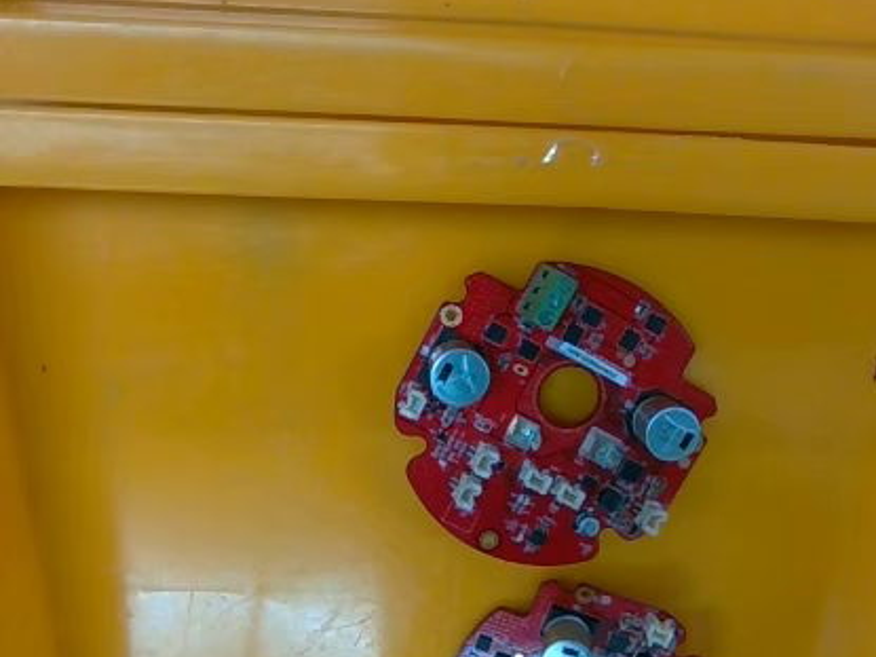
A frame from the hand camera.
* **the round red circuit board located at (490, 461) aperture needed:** 9.0 centimetres
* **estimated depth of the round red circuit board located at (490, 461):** 24.4 centimetres
